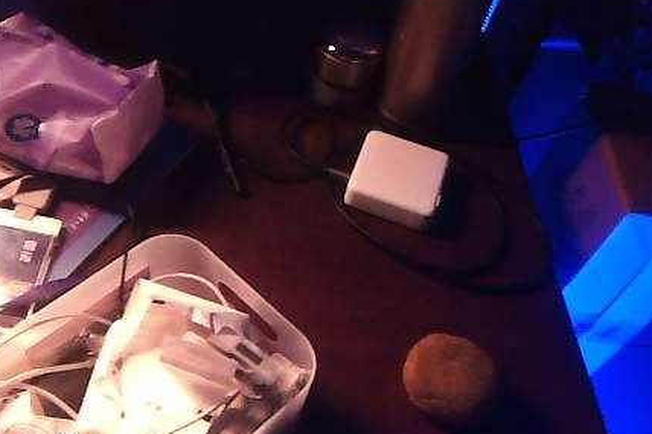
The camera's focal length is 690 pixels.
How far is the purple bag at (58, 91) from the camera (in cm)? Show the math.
True span ≈ 9.9 cm
Edges: (31, 167), (75, 47)
Span in pixels = √((75 − 31)² + (167 − 47)²) = 128 px
Distance = focal length × true span ÷ span in pixels = 690 × 9.9 ÷ 128 = 53.4 cm
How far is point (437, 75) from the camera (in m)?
0.62
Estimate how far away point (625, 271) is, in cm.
68.8
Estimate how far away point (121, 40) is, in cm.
68.5
